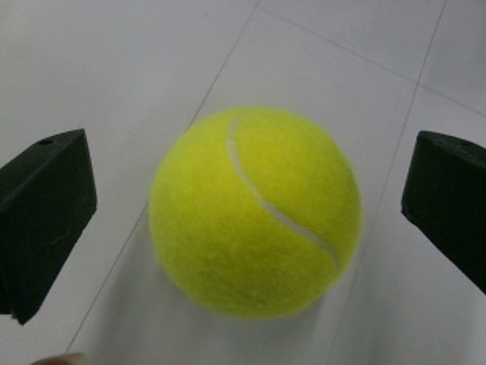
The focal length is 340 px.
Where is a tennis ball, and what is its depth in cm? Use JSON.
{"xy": [256, 215], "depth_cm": 8.2}
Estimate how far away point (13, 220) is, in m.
0.06
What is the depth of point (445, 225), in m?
0.08
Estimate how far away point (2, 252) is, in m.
0.06
